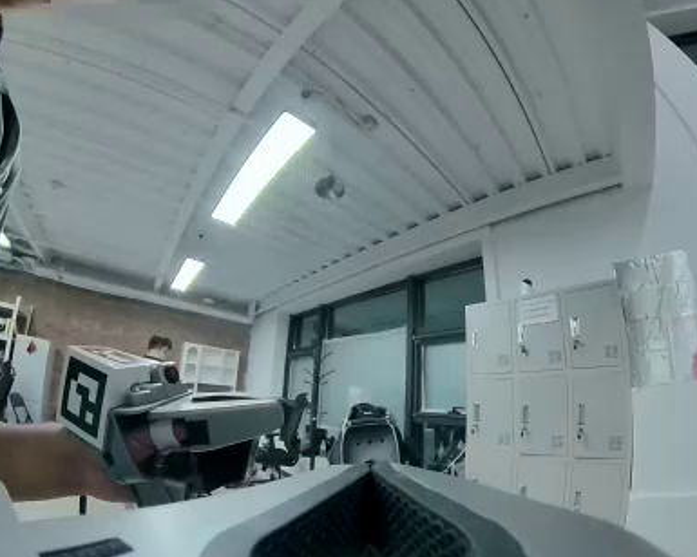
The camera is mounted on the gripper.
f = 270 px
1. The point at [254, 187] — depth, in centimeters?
Approximately 179.6 cm.
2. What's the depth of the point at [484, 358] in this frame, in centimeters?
Estimated at 146.0 cm.
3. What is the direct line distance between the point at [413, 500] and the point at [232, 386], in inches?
Roughly 204.9 in.
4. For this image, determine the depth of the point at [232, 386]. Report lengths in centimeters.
447.0 cm.
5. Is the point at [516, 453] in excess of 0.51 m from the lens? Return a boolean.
True
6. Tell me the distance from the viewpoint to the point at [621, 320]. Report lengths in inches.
Estimated at 38.0 in.
